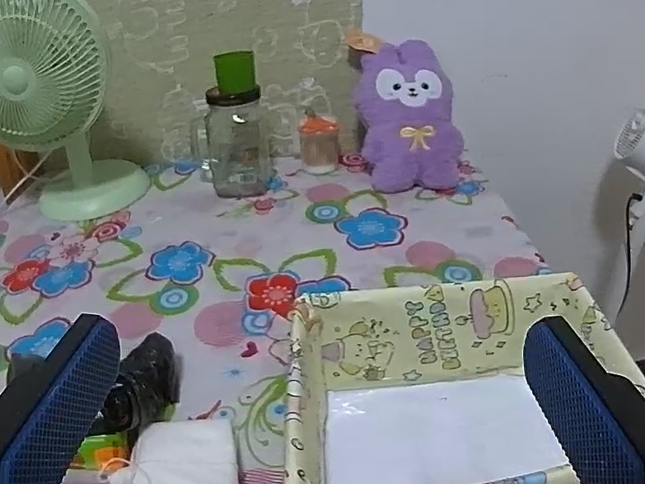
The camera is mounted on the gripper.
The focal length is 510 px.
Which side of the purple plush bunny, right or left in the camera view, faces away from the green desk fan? right
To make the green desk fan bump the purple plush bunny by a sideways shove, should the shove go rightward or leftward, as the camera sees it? rightward
